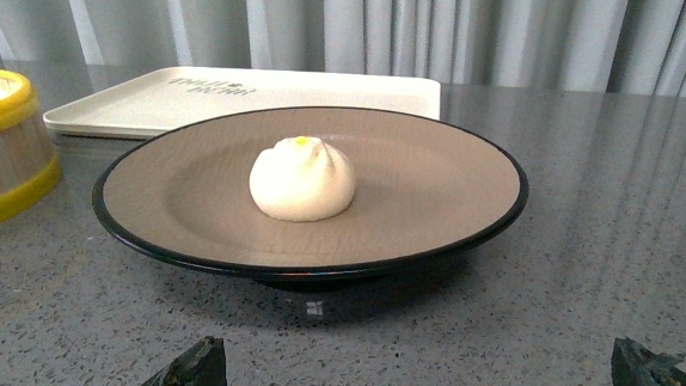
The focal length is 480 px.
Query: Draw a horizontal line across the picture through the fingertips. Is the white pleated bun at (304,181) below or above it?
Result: Above.
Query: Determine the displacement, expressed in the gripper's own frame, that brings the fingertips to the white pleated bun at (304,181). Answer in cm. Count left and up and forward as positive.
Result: (4.2, -2.5, 15.3)
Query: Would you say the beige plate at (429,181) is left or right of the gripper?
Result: right
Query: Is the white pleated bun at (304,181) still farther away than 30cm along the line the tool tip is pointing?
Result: No.
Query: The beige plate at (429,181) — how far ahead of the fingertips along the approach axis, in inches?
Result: 7.9
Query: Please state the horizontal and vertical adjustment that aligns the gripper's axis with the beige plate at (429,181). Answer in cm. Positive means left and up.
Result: (-2.8, -4.4)
